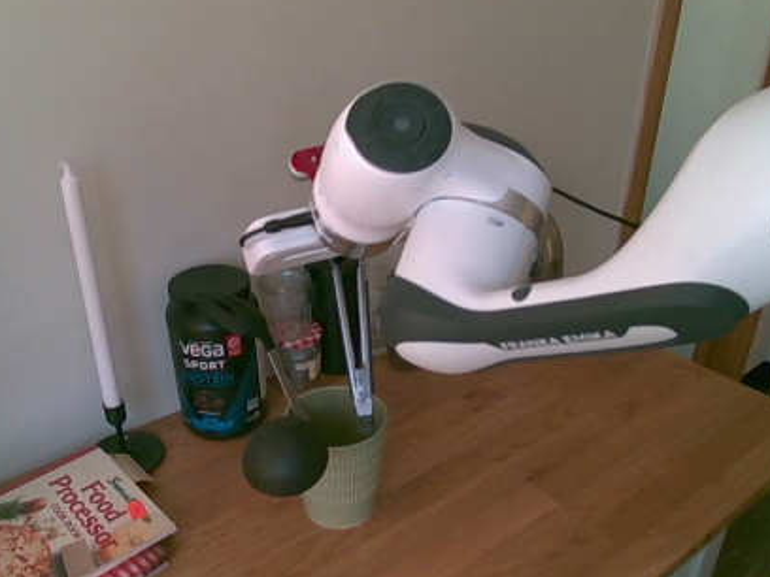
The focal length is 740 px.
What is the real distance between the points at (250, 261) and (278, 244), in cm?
4.0
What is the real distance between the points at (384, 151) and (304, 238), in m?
0.180
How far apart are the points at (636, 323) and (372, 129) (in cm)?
21.1
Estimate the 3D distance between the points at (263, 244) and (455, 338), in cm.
21.9
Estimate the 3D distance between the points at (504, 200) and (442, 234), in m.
0.050
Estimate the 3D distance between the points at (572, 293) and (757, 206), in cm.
11.4
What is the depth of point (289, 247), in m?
0.658
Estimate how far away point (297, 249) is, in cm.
66.3
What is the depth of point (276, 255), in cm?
66.2
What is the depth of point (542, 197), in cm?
55.6
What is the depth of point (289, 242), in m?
0.658
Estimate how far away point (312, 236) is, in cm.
65.3
